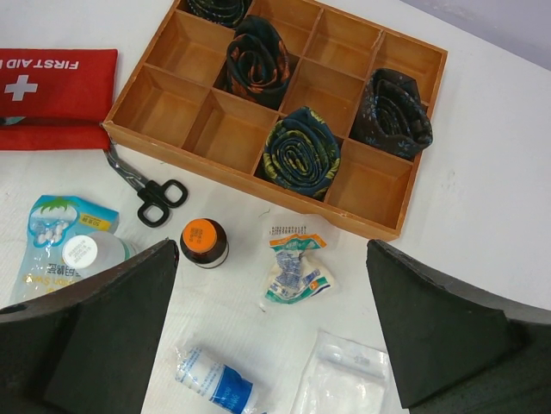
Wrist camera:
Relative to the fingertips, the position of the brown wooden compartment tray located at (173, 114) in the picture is higher.
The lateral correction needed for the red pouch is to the left.
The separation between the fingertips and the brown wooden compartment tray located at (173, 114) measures 32.6 cm.
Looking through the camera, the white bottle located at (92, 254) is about 27.8 cm away.
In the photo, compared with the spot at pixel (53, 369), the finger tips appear higher.
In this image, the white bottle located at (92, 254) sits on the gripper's left.
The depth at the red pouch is 39.0 cm.
